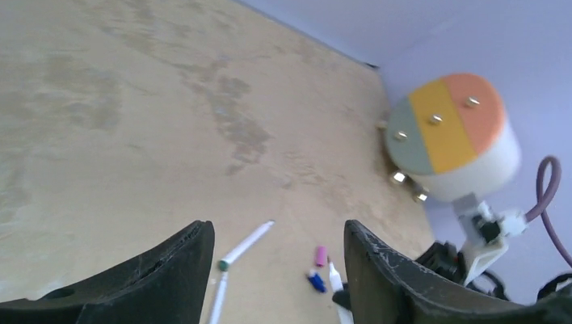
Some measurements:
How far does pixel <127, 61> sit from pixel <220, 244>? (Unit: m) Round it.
roughly 0.25 m

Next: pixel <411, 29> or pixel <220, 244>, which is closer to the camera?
pixel <220, 244>

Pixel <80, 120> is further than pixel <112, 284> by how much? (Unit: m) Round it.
roughly 0.28 m

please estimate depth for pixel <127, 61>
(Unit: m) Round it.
roughly 0.43 m

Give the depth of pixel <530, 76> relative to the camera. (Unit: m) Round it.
roughly 0.76 m

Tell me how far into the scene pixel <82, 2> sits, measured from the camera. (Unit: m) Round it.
roughly 0.42 m

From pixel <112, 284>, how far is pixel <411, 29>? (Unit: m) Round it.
roughly 0.96 m

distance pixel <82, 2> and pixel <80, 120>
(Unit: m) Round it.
roughly 0.16 m

